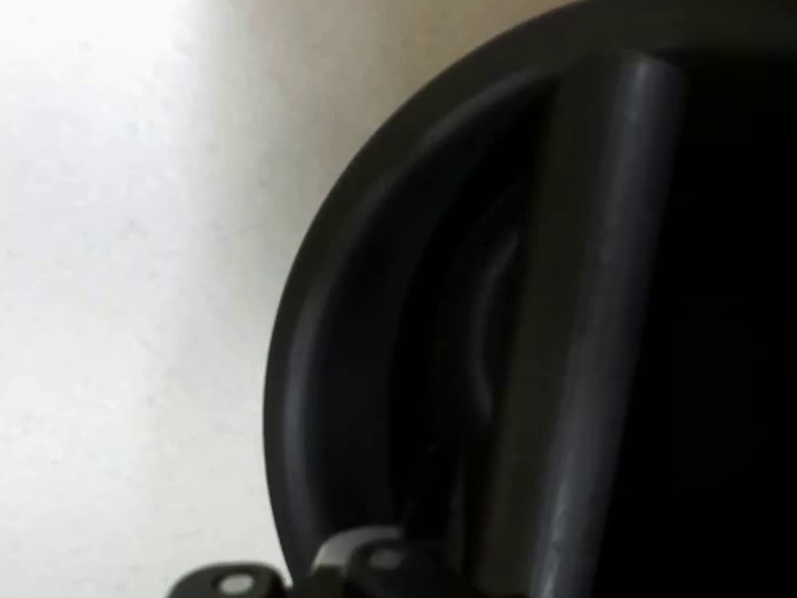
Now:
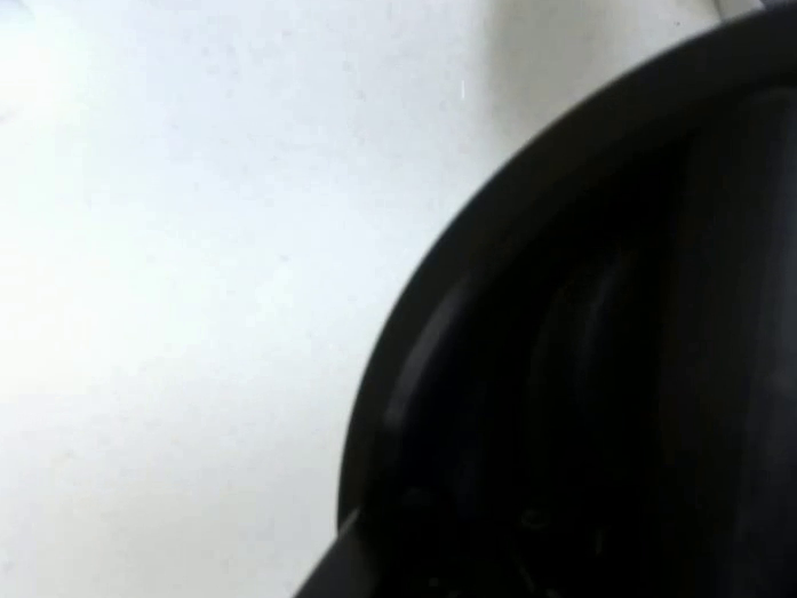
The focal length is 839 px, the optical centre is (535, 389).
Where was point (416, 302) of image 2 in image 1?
moved
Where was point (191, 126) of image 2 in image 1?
out of view
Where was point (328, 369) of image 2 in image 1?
out of view
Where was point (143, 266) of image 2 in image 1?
out of view
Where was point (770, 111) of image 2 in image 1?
moved
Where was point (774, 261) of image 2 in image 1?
moved
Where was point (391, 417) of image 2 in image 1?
moved
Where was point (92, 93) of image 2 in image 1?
out of view
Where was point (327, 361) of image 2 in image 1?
out of view
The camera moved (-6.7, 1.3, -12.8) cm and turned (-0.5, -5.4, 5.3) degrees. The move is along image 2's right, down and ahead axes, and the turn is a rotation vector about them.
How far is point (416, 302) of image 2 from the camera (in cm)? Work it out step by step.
Match in image 1: it moved, so can't triangulate
Estimated depth ≈ 13.9 cm
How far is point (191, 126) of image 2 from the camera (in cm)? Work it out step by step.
Match in image 1: out of view, so can't triangulate
Estimated depth ≈ 43.7 cm
